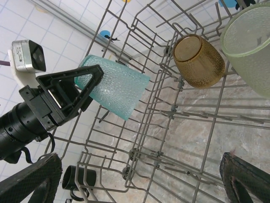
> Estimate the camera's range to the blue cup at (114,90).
22.9 cm
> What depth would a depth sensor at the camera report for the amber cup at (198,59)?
24.6 cm
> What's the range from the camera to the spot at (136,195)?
41.4 cm
